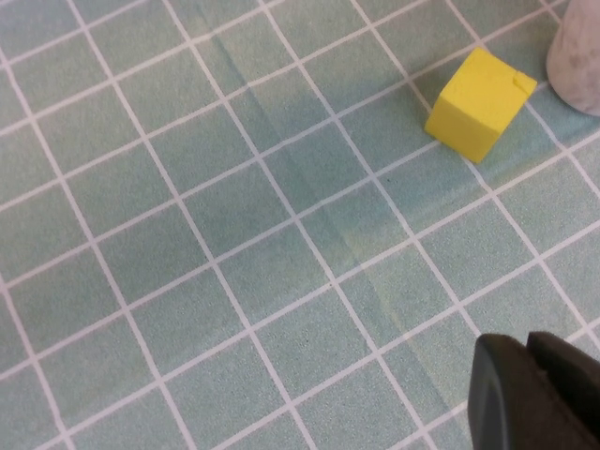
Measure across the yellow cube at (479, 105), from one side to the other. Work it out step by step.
Real size ≈ 3.5 cm
Edge pixels: (449, 83), (507, 126)
Apparent size = √((507 − 449)² + (126 − 83)²) = 72 px
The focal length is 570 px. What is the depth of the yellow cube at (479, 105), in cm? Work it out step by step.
Depth = focal length × real size ÷ apparent size = 570 × 3.5 ÷ 72 = 27.7 cm
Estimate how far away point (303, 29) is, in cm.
33.1
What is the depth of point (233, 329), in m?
0.279
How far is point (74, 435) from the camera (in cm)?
26.5
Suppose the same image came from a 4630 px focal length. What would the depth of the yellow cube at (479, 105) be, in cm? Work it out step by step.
Depth = focal length × real size ÷ apparent size = 4630 × 3.5 ÷ 72 = 225.1 cm
